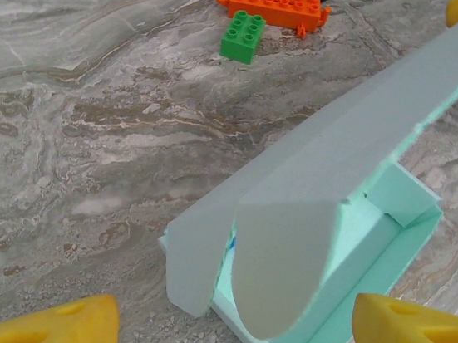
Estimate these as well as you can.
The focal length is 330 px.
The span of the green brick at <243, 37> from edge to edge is 3.2 cm.
